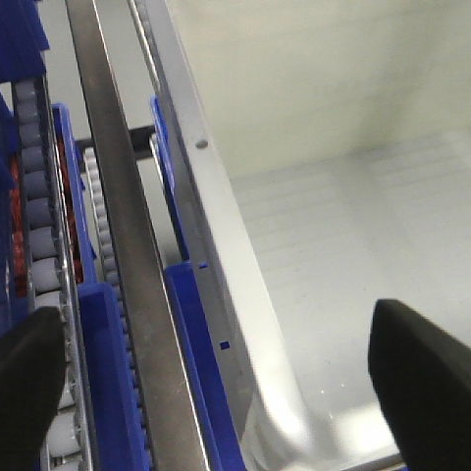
With depth held fixed, what translation aligns the gripper with the metal rail near (178, 448)? No need to be exact.
26 millimeters to the left, 209 millimeters down

How far is the metal rail near (178, 448) from me, looking through this camera? No need to be exact.
roughly 345 millimeters

